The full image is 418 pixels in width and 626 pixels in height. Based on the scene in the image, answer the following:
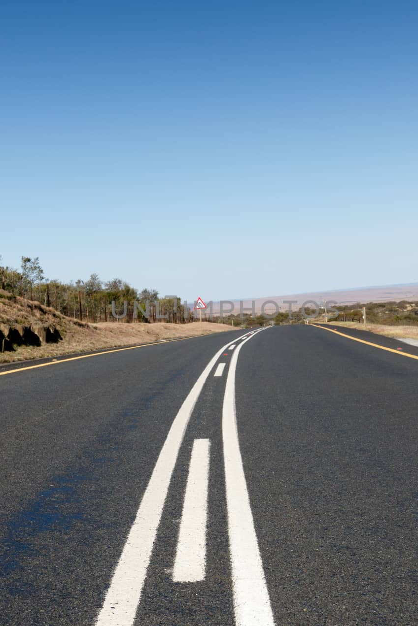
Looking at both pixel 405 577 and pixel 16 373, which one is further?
pixel 16 373

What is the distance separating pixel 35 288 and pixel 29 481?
5068 cm

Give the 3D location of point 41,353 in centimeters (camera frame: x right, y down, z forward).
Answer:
(-553, 136, 1939)

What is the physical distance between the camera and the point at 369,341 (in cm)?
2145

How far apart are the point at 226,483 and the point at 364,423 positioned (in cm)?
263

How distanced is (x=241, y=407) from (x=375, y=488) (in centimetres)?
375

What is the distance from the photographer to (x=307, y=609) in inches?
103

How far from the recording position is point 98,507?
160 inches

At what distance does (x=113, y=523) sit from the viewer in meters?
3.73

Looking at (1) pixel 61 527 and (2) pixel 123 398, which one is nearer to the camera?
(1) pixel 61 527

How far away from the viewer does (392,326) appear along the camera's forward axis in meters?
32.1

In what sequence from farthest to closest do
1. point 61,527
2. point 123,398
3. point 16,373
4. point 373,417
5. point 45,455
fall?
1. point 16,373
2. point 123,398
3. point 373,417
4. point 45,455
5. point 61,527

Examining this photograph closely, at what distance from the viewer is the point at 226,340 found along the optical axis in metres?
27.1

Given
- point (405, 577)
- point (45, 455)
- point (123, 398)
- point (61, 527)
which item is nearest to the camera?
point (405, 577)

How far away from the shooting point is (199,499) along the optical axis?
13.7 ft

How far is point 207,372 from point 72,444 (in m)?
6.61

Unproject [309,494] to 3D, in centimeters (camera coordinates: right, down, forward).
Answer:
(73, 132, 423)

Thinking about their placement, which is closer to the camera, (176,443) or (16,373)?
(176,443)

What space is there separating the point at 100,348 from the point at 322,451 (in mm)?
18873

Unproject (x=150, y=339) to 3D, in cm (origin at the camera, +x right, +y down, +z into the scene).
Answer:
(-376, 173, 3775)

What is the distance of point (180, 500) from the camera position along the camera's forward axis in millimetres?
4180

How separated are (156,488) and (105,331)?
30.1m

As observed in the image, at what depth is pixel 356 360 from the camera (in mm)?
13830
